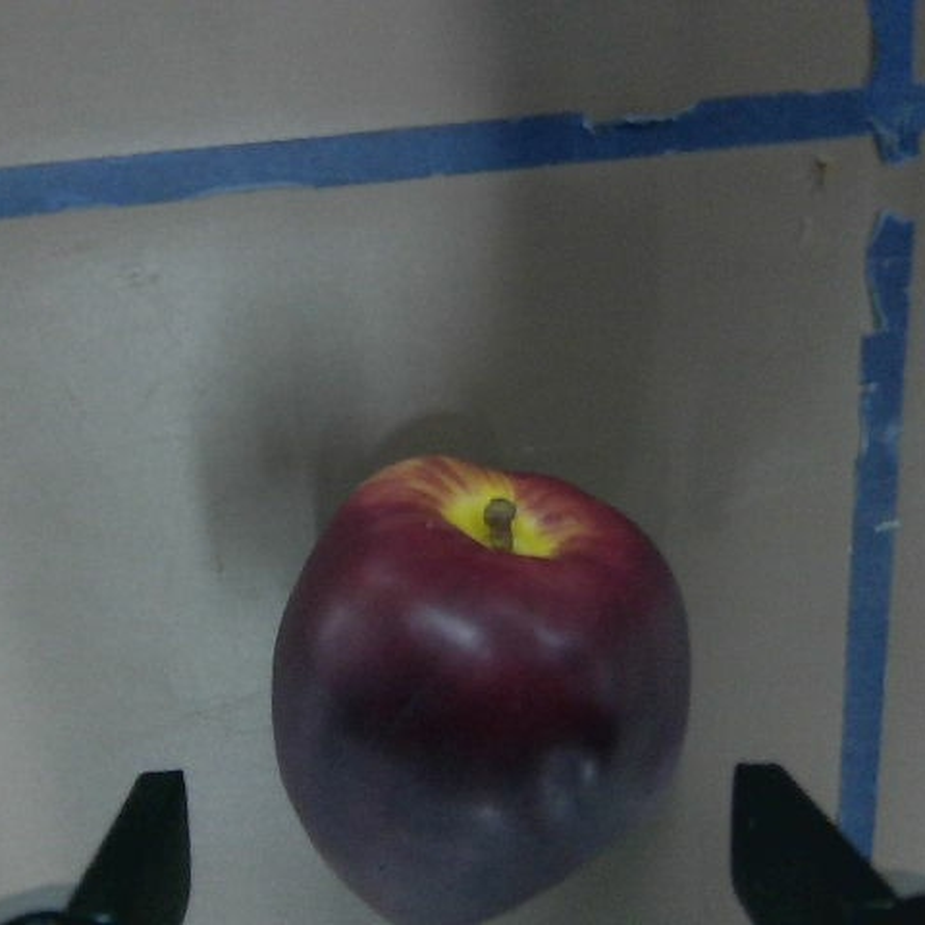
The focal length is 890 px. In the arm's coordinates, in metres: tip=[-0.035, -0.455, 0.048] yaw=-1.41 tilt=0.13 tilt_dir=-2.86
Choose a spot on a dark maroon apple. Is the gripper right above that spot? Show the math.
Dark maroon apple: pixel (480, 663)
Where the gripper would land: (454, 786)
Gap right in the image ≈ 0.004 m
Gap up in the image ≈ 0.030 m
Image right, in the arm's axes = (cos(yaw), sin(yaw)) = (cos(-1.41), sin(-1.41)) = (0.160, -0.987)
Image up, in the arm's axes = (-sin(yaw), cos(yaw)) = (0.987, 0.160)
Move = gap right × image right + gap up × image up = 0.004 × (0.160, -0.987) + 0.030 × (0.987, 0.160) = (0.030, 0.001) m
Goal = tip + move = (-0.035, -0.455) + (0.030, 0.001) = (-0.005, -0.454) m
Length of the move = √(0.030² + 0.001²) = 0.030 m
Lined up (within 0.02 m)? 0.030 ≥ 0.02, so no
